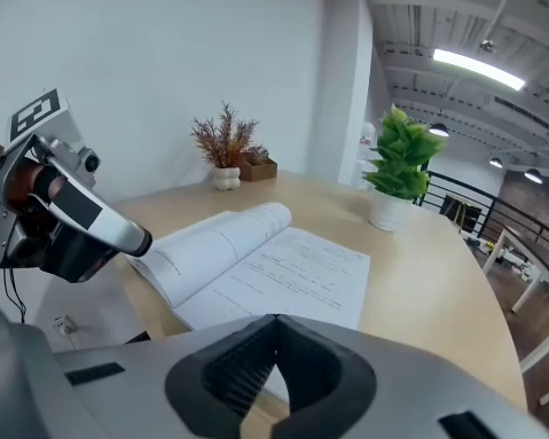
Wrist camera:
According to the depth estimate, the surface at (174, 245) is 8.0 inches from the camera.
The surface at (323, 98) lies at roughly 48.1 inches from the camera.
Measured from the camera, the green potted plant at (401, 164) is 13.1 inches away.
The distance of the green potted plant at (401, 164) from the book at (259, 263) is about 14.8 inches.
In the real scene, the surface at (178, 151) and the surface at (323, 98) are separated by 47.9 inches, point to point.
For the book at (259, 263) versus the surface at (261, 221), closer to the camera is the book at (259, 263).
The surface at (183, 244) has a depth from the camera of 8.1 inches.
